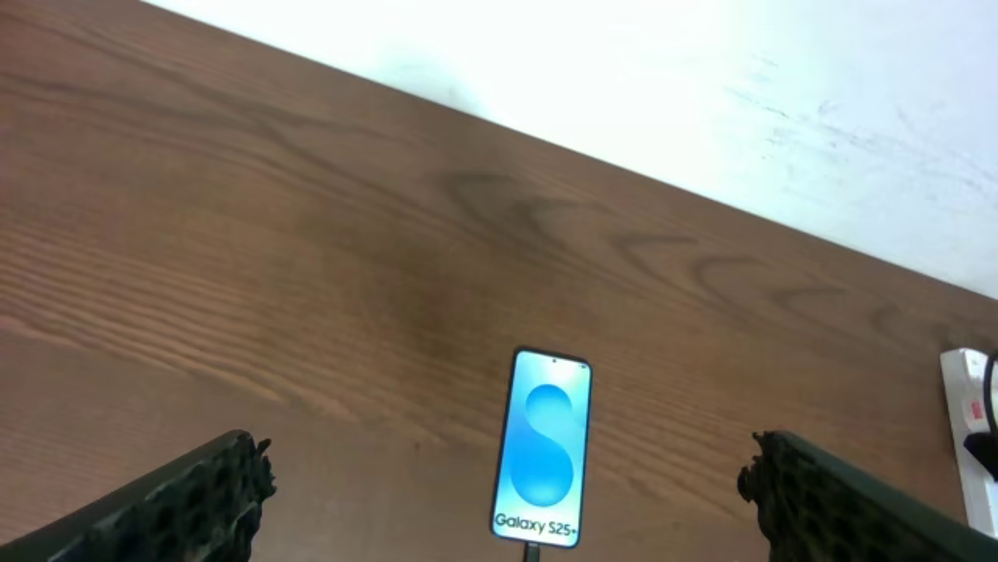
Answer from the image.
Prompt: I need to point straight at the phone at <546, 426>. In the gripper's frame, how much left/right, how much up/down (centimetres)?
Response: 3.8 right, 23.8 down

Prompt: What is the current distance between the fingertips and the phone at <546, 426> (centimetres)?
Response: 36.4

